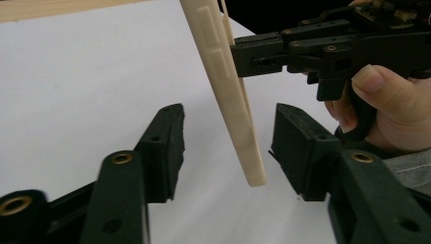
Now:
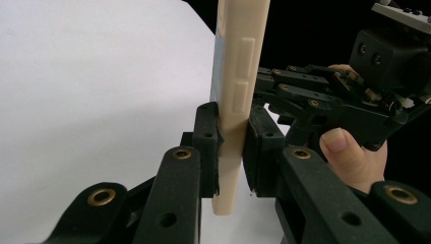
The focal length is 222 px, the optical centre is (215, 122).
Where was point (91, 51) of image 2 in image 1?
[121, 78]
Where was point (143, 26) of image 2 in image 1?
[160, 38]
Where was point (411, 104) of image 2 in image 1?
moved
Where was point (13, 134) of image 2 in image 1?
[78, 169]
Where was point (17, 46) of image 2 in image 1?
[64, 95]
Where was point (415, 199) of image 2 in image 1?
on the gripper
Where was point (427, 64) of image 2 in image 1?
out of view
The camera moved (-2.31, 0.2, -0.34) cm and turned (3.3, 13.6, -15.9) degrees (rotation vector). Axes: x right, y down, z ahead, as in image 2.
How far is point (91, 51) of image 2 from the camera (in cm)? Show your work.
Match in image 1: (121, 78)
Lens distortion: small
Corrected for the turn = (121, 78) rotated by (-3.3, -13.6, 15.9) degrees = (70, 51)
Disparity in x = 70 − 91 = -21 px
Pixels from centre = 70 − 215 = -145 px
Depth = (focal length × move right − pixels from centre × move ahead) / disparity = (222 × (-2.31) − (-145) × (-0.34)) / (-21) = (-512.82 − 49.3) / (-21) = -562.12 / (-21) = 26.8 cm
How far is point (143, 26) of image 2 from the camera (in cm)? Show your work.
Match in image 1: (160, 38)
Lens distortion: small
Corrected for the turn = (160, 38) rotated by (-3.3, -13.6, 15.9) degrees = (128, 26)
Disparity in x = 128 − 143 = -15 px
Pixels from centre = 128 − 215 = -87 px
Depth = (focal length × move right − pixels from centre × move ahead) / disparity = (222 × (-2.31) − (-87) × (-0.34)) / (-15) = (-512.82 − 29.58) / (-15) = -542.4 / (-15) = 36.2 cm
